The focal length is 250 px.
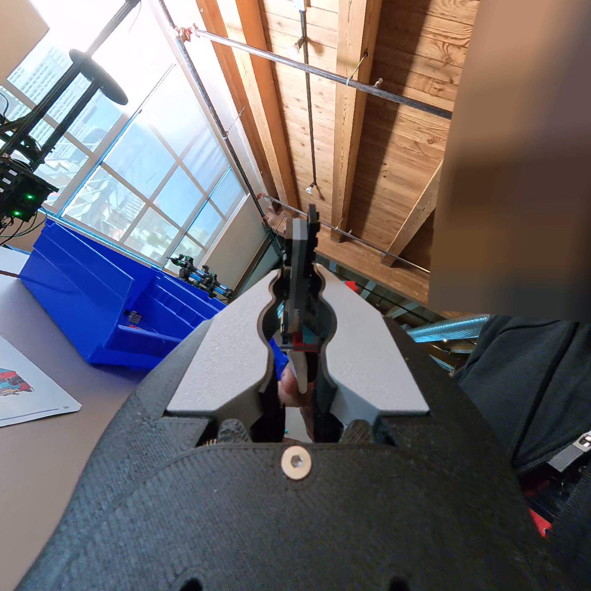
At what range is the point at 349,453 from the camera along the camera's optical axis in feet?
0.169

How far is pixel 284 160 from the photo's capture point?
4147 millimetres

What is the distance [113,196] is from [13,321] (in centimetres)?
324.4

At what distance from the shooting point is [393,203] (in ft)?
12.656

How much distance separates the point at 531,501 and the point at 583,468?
4.4cm

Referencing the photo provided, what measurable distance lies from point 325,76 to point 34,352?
2.595 metres

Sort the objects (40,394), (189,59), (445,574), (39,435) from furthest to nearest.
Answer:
(189,59)
(40,394)
(39,435)
(445,574)

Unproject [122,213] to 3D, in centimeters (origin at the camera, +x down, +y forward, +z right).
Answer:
(-97.0, 294.3, -205.5)

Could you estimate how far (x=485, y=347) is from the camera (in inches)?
13.01

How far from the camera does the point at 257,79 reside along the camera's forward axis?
9.161ft

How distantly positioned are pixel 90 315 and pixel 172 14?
3.430 metres

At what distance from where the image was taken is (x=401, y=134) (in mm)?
2783

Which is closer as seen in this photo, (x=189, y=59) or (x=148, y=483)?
(x=148, y=483)

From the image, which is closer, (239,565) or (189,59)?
(239,565)

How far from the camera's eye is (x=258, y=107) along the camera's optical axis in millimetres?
3113

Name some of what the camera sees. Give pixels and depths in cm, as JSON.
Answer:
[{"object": "wooden ceiling", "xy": [367, 128], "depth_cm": 293.3}, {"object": "lego train", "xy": [299, 275], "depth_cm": 12.2}, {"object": "desk", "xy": [57, 448], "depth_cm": 16.2}, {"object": "blue bin", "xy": [96, 307], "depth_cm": 28.4}]

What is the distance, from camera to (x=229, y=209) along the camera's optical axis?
4670 mm

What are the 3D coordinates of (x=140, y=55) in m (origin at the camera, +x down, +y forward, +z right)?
(-2.227, 2.304, -1.443)
